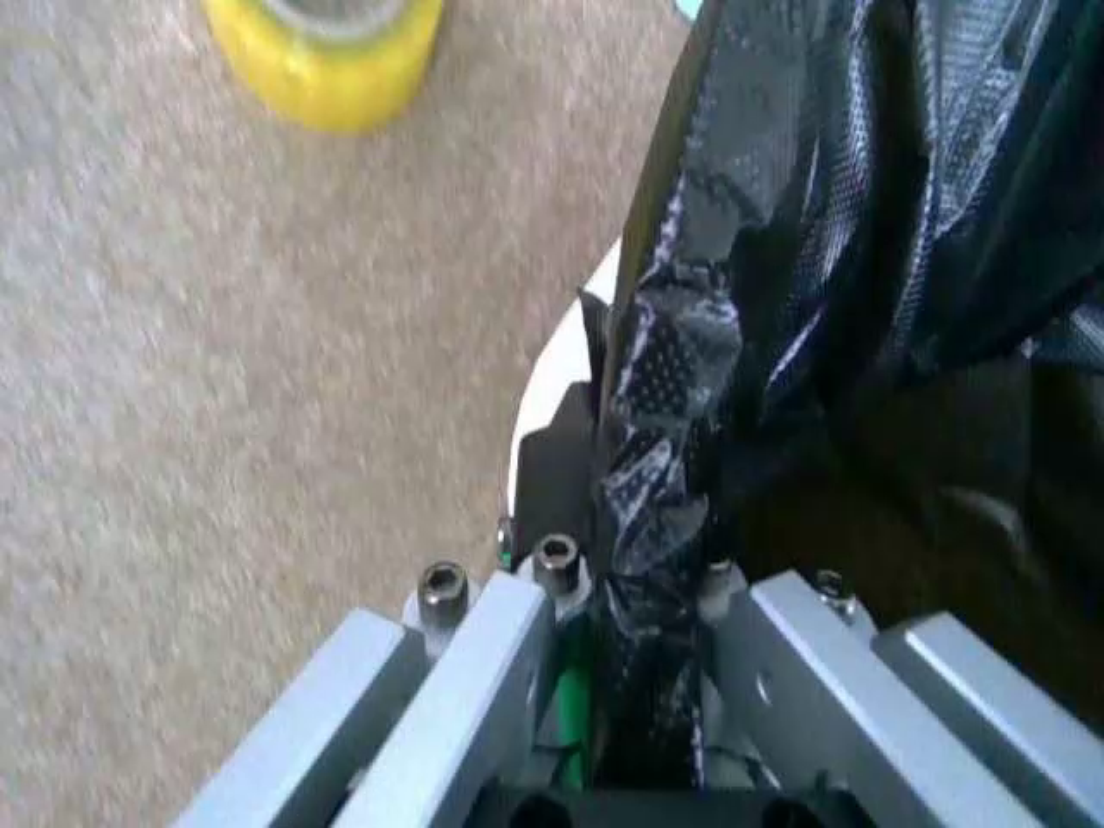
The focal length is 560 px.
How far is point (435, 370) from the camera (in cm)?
31.4
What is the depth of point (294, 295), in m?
0.290
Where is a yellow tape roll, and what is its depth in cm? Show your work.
Location: (342, 81)
Endpoints: (233, 65), (425, 65)
Apparent size = 425 - 233 = 192 px
Real size ≈ 9.4 cm
Distance = focal length · real size / apparent size = 560 · 9.4 / 192 = 27.4 cm
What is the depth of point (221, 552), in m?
0.272
